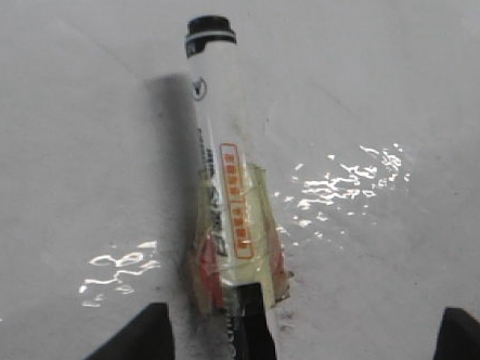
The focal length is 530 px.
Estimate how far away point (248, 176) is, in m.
0.16
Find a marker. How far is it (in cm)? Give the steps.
Location: (232, 196)
Opposite edges: (215, 248), (268, 240)
Span in the image = √((268 − 215)² + (248 − 240)²) = 54 px
Real span ≈ 1.6 cm
Depth = focal length × real span ÷ span in the image = 530 × 1.6 ÷ 54 = 15.7 cm
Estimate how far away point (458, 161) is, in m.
0.26
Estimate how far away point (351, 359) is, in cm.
19.7
